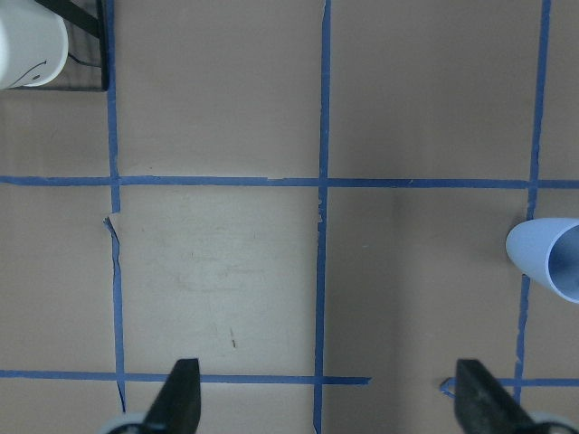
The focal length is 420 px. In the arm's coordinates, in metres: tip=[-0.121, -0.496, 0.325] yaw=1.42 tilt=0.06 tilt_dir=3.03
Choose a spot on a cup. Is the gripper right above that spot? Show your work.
Cup: pixel (541, 244)
Spot straight below the gripper: (305, 251)
Error right in the image ≈ 0.222 m
Error up in the image ≈ 0.015 m
Image right, in the arm's axes = (cos(yaw), sin(yaw)) = (cos(1.42), sin(1.42)) = (0.150, 0.989)
Image up, in the arm's axes = (-sin(yaw), cos(yaw)) = (-0.989, 0.150)
Move = error right × image right + error up × image up = 0.222 × (0.150, 0.989) + 0.015 × (-0.989, 0.150) = (0.018, 0.222) m
Goal = tip + move = (-0.121, -0.496) + (0.018, 0.222) = (-0.103, -0.274) m
Distance to move = √(0.018² + 0.222²) = 0.223 m
Lined up (within 0.02 m)? 0.223 ≥ 0.02, so no
